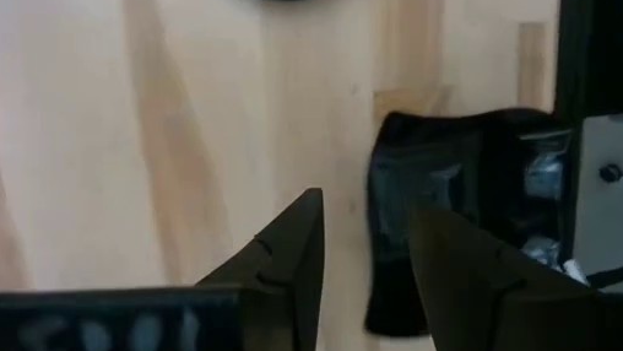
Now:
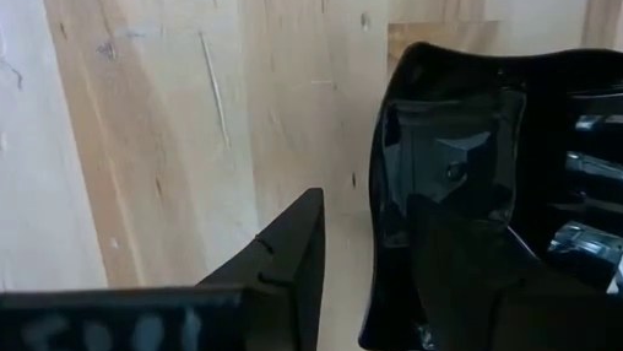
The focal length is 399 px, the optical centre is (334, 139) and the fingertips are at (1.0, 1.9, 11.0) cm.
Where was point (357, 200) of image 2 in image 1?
[355, 224]
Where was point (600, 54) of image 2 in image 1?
[524, 111]
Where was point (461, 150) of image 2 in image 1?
[442, 178]
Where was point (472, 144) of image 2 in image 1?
[449, 173]
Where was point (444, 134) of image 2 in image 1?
[423, 169]
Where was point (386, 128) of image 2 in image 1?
[376, 170]
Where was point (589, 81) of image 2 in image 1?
[524, 127]
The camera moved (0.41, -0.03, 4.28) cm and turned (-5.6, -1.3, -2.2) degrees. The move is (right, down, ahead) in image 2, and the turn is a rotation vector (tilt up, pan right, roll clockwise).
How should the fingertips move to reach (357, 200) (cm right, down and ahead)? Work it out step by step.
Same point in image 1: (355, 224)
Lens distortion: small
With the camera's turn undone = (355, 224) rotated by (5.6, 1.3, 2.2) degrees = (361, 185)
Disparity in y = 185 - 200 = -15 px
Pixels from centre = 185 - 139 = 46 px
Depth = (focal length × move down - pixels from centre × move ahead) / disparity = (399 × (-0.03) - 46 × 4.28) / (-15) = (-11.97 - 196.88) / (-15) = -208.85 / (-15) = 13.9 cm
Right of the camera = (x - centre x) × depth / focal length = (357 - 334) × 13.9 / 399 = 0.8 cm
Down from the camera = (y - centre y) × depth / focal length = (200 - 139) × 13.9 / 399 = 2.1 cm
From the fingertips = (right, down, depth) - fingertips = (0.8, 2.1, 13.9) - (1.0, 1.9, 11.0) = (-0.2, 0.2, 2.9) cm
Between the fingers? no
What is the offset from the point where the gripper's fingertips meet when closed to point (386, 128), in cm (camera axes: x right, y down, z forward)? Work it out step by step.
Same point in image 1: (376, 170)
Lens distortion: small
With the camera's turn undone = (376, 170) rotated by (5.6, 1.3, 2.2) degrees = (385, 133)
Disparity in y = 133 - 128 = 5 px, too small to triangulate
Depth by eye ≈ 10.2 cm
Right of the camera = (x - centre x) × depth / focal length = (386 - 334) × 10.2 / 399 = 1.3 cm
Down from the camera = (y - centre y) × depth / focal length = (128 - 139) × 10.2 / 399 = -0.3 cm
From the fingertips = (right, down, depth) - fingertips = (1.3, -0.3, 10.2) - (1.0, 1.9, 11.0) = (0.3, -2.2, -0.8) cm
Between the fingers? no
